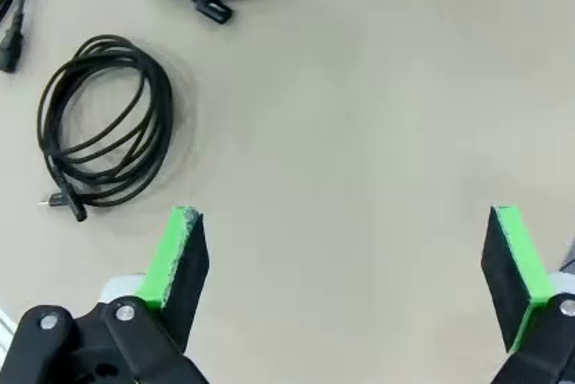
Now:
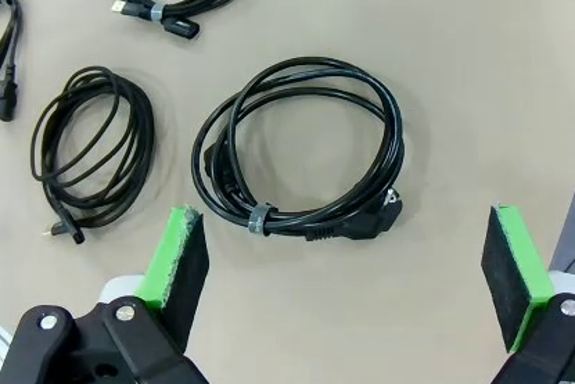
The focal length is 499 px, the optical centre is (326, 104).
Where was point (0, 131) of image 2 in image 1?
[1, 83]
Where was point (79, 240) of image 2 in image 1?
[81, 217]
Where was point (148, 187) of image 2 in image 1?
[162, 172]
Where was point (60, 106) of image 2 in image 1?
[71, 69]
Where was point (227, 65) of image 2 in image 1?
[260, 60]
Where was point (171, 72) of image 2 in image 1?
[198, 56]
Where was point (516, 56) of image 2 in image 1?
[544, 106]
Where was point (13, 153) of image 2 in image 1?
[14, 110]
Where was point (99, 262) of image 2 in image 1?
[100, 241]
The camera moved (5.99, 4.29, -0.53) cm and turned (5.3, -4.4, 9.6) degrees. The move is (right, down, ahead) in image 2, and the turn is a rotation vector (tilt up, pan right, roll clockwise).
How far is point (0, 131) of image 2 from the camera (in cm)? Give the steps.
Same point in image 1: (1, 83)
Lens distortion: too large to triangulate
Estimated depth: about 46.4 cm
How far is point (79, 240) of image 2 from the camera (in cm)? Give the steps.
Same point in image 1: (81, 217)
Lens distortion: too large to triangulate
Estimated depth: about 38.0 cm
